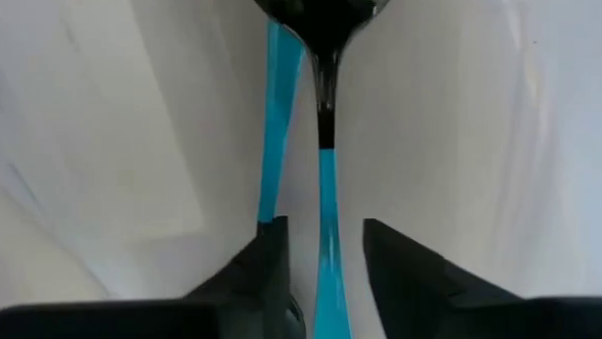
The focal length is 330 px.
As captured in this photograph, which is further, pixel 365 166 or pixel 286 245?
pixel 365 166

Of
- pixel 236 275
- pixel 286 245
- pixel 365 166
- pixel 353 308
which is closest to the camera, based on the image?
pixel 236 275

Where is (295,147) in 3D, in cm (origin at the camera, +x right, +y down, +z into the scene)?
(-0.2, -0.7, 10.4)

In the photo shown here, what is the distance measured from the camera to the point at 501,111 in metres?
0.100

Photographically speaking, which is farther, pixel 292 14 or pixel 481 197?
pixel 481 197

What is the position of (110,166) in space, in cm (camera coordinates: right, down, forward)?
(-6.3, -0.1, 10.9)

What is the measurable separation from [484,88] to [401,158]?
0.103 ft

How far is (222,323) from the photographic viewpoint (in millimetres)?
34

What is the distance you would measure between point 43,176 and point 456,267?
129 mm

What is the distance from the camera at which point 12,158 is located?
0.355 feet

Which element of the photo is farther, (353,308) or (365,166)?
(353,308)

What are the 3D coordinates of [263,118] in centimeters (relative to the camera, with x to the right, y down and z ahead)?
(-1.1, -1.5, 10.2)

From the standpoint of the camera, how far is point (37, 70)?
9.7 centimetres

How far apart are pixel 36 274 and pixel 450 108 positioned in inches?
6.41

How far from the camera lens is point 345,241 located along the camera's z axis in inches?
4.71

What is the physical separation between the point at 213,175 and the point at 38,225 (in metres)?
0.069

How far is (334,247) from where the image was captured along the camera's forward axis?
119 mm

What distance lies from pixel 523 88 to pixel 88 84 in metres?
0.130

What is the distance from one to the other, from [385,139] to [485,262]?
65mm

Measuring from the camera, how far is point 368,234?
0.095 metres

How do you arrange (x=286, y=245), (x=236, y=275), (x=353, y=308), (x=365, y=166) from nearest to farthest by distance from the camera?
(x=236, y=275) < (x=286, y=245) < (x=365, y=166) < (x=353, y=308)

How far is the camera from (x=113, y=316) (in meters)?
0.033

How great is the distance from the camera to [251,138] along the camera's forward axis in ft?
0.343
